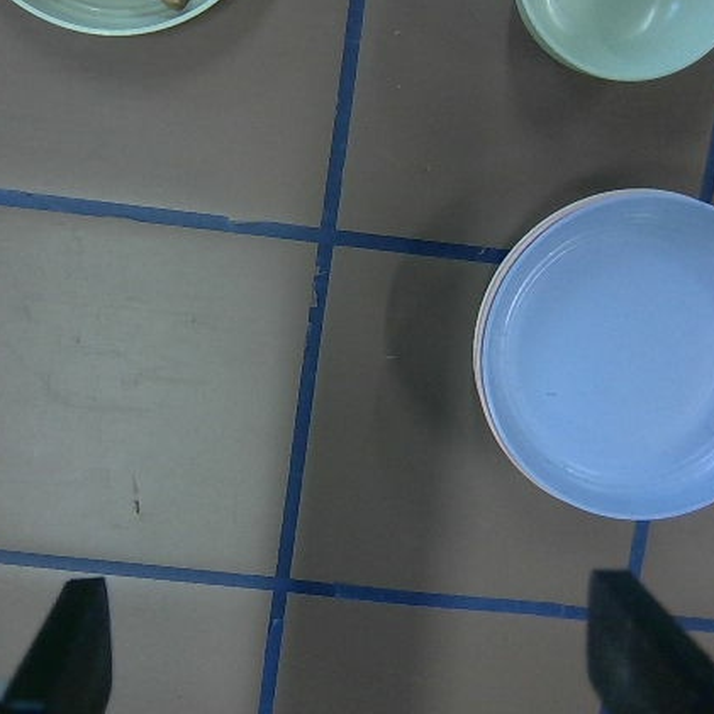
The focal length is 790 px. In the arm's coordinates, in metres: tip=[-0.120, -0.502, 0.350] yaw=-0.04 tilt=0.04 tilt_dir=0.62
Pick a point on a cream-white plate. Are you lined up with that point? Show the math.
Cream-white plate: pixel (92, 5)
Spot straight below the gripper: (287, 350)
Gap right in the image ≈ -0.116 m
Gap up in the image ≈ 0.217 m
Image right, in the arm's axes = (cos(yaw), sin(yaw)) = (cos(-0.04), sin(-0.04)) = (0.999, -0.040)
Image up, in the arm's axes = (-sin(yaw), cos(yaw)) = (0.040, 0.999)
Move = gap right × image right + gap up × image up = -0.116 × (0.999, -0.040) + 0.217 × (0.040, 0.999) = (-0.107, 0.221) m
Goal = tip + move = (-0.120, -0.502) + (-0.107, 0.221) = (-0.227, -0.281) m
Distance to move = √((-0.107)² + 0.221²) = 0.246 m
Lined up (within 0.02 m)? 0.246 ≥ 0.02, so no
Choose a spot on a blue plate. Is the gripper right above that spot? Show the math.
Blue plate: pixel (641, 341)
Spot straight below the gripper: (287, 350)
Gap right in the image ≈ 0.234 m
Gap up in the image ≈ 0.000 m
Image right, in the arm's axes = (cos(yaw), sin(yaw)) = (cos(-0.04), sin(-0.04)) = (0.999, -0.040)
Image up, in the arm's axes = (-sin(yaw), cos(yaw)) = (0.040, 0.999)
Move = gap right × image right + gap up × image up = 0.234 × (0.999, -0.040) + 0.000 × (0.040, 0.999) = (0.234, -0.009) m
Goal = tip + move = (-0.120, -0.502) + (0.234, -0.009) = (0.114, -0.511) m
Distance to move = √(0.234² + (-0.009)²) = 0.234 m
Lined up (within 0.02 m)? 0.234 ≥ 0.02, so no
